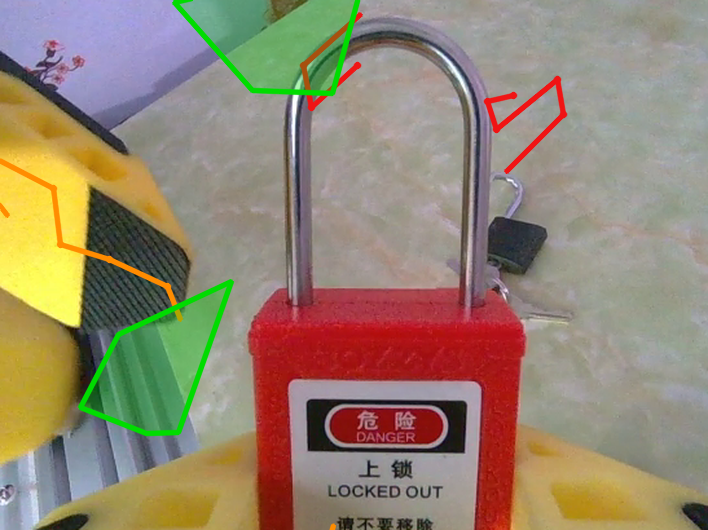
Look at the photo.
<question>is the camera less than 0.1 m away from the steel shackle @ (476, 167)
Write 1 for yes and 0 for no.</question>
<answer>1</answer>
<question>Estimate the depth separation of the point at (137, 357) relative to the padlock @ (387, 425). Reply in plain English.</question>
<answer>The point at (137, 357) sits deeper in the scene than the padlock @ (387, 425), by 0.276 m.</answer>
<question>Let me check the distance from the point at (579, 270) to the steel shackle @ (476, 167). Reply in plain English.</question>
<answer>The 3D distance between the point at (579, 270) and the steel shackle @ (476, 167) comes to 0.216 m.</answer>
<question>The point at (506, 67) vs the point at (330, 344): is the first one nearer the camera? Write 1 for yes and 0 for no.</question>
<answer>0</answer>
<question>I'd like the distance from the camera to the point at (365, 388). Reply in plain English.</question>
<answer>The point at (365, 388) has a depth from the camera of 0.070 m.</answer>
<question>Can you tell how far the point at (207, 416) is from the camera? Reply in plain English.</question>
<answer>The distance between the lens and the point at (207, 416) is 0.292 m.</answer>
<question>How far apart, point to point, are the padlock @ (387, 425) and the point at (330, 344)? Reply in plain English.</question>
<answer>The padlock @ (387, 425) and the point at (330, 344) are 0.014 m apart.</answer>
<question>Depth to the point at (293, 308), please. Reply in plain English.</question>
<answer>The depth at the point at (293, 308) is 0.076 m.</answer>
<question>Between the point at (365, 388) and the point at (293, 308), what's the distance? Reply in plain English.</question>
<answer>The distance of the point at (365, 388) from the point at (293, 308) is about 0.016 m.</answer>
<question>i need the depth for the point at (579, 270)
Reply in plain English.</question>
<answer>The camera is separated from the point at (579, 270) by 0.261 m.</answer>
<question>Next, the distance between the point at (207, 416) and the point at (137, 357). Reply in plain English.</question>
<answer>The segment joining the point at (207, 416) and the point at (137, 357) has a length of 0.087 m.</answer>
